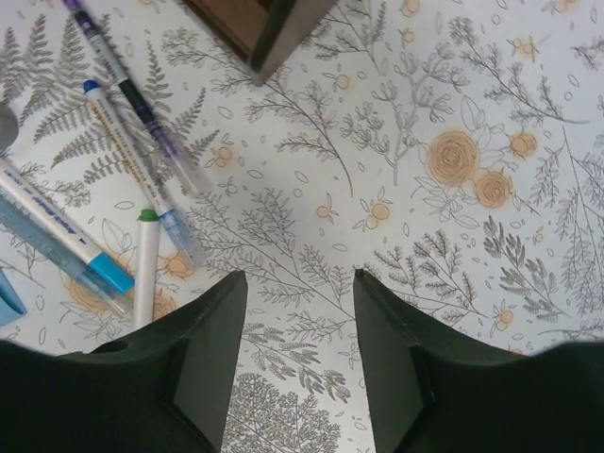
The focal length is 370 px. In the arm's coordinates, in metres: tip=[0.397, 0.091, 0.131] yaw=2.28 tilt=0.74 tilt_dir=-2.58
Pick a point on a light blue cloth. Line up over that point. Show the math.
Light blue cloth: pixel (11, 306)
Where the gripper would land: (279, 234)
Offset right in the image ~ -0.181 m
Offset up in the image ~ -0.046 m
Image right, in the arm's axes = (cos(yaw), sin(yaw)) = (cos(2.28), sin(2.28)) = (-0.651, 0.759)
Image up, in the arm's axes = (-sin(yaw), cos(yaw)) = (-0.759, -0.651)
Move = offset right * image right + offset up * image up = -0.181 * (-0.651, 0.759) + (-0.046) * (-0.759, -0.651) = (0.153, -0.107) m
New position = tip + move = (0.397, 0.091) + (0.153, -0.107) = (0.550, -0.016) m
Distance to move = sqrt(0.153**2 + (-0.107)**2) = 0.187 m
Lined up before moving (within 0.02 m)? 0.187 >= 0.02, so no
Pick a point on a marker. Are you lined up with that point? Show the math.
Marker: pixel (190, 247)
Where the gripper would land: (279, 234)
Offset right in the image ~ -0.061 m
Offset up in the image ~ -0.008 m
Image right, in the arm's axes = (cos(yaw), sin(yaw)) = (cos(2.28), sin(2.28)) = (-0.651, 0.759)
Image up, in the arm's axes = (-sin(yaw), cos(yaw)) = (-0.759, -0.651)
Move = offset right * image right + offset up * image up = -0.061 * (-0.651, 0.759) + (-0.008) * (-0.759, -0.651) = (0.046, -0.041) m
New position = tip + move = (0.397, 0.091) + (0.046, -0.041) = (0.443, 0.050) m
Distance to move = sqrt(0.046**2 + (-0.041)**2) = 0.062 m
Lined up (within 0.02 m)? 0.062 >= 0.02, so no
